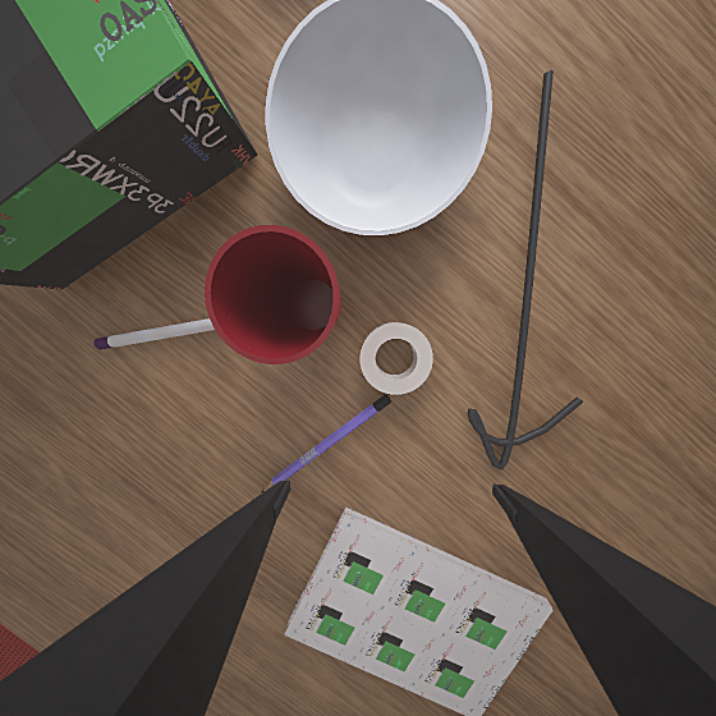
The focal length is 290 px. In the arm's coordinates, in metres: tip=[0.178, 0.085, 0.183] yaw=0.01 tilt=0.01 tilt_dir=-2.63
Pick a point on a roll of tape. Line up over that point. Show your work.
Roll of tape: pixel (396, 380)
Where the gripper would land: (382, 409)
Gap right in the image ≈ 0.010 m
Gap up in the image ≈ 0.030 m
Image right, in the arm's axes = (cos(yaw), sin(yaw)) = (cos(0.01), sin(0.01)) = (1.000, 0.010)
Image up, in the arm's axes = (-sin(yaw), cos(yaw)) = (-0.010, 1.000)
Move = gap right · image right + gap up · image up = 0.010 · (1.000, 0.010) + 0.030 · (-0.010, 1.000) = (0.010, 0.030) m
New position = tip + move = (0.178, 0.085) + (0.010, 0.030) = (0.188, 0.115) m
Distance to move = √(0.010² + 0.030²) = 0.032 m
Lined up already (within 0.02 m)? 0.032 ≥ 0.02, so no
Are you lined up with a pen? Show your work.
Pen: pixel (154, 334)
Where the gripper would land: (382, 409)
Gap right in the image ≈ -0.187 m
Gap up in the image ≈ 0.066 m
Image right, in the arm's axes = (cos(yaw), sin(yaw)) = (cos(0.01), sin(0.01)) = (1.000, 0.010)
Image up, in the arm's axes = (-sin(yaw), cos(yaw)) = (-0.010, 1.000)
Move = gap right · image right + gap up · image up = -0.187 · (1.000, 0.010) + 0.066 · (-0.010, 1.000) = (-0.188, 0.064) m
New position = tip + move = (0.178, 0.085) + (-0.188, 0.064) = (-0.010, 0.149) m
Distance to move = √((-0.188)² + 0.064²) = 0.199 m
Lined up (within 0.02 m)? 0.199 ≥ 0.02, so no
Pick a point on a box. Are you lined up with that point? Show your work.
Box: pixel (101, 132)
Where the gripper would land: (382, 409)
Gap right in the image ≈ -0.147 m
Gap up in the image ≈ 0.173 m
Image right, in the arm's axes = (cos(yaw), sin(yaw)) = (cos(0.01), sin(0.01)) = (1.000, 0.010)
Image up, in the arm's axes = (-sin(yaw), cos(yaw)) = (-0.010, 1.000)
Move = gap right · image right + gap up · image up = -0.147 · (1.000, 0.010) + 0.173 · (-0.010, 1.000) = (-0.149, 0.172) m
New position = tip + move = (0.178, 0.085) + (-0.149, 0.172) = (0.029, 0.257) m
Distance to move = √((-0.149)² + 0.172²) = 0.228 m
Lined up (within 0.02 m)? 0.228 ≥ 0.02, so no
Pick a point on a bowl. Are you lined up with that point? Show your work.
Bowl: pixel (379, 113)
Where the gripper would land: (382, 409)
Gap right in the image ≈ -0.004 m
Gap up in the image ≈ 0.226 m
Image right, in the arm's axes = (cos(yaw), sin(yaw)) = (cos(0.01), sin(0.01)) = (1.000, 0.010)
Image up, in the arm's axes = (-sin(yaw), cos(yaw)) = (-0.010, 1.000)
Move = gap right · image right + gap up · image up = -0.004 · (1.000, 0.010) + 0.226 · (-0.010, 1.000) = (-0.006, 0.226) m
New position = tip + move = (0.178, 0.085) + (-0.006, 0.226) = (0.172, 0.311) m
Distance to move = √((-0.006)² + 0.226²) = 0.226 m
Lined up (within 0.02 m)? 0.226 ≥ 0.02, so no
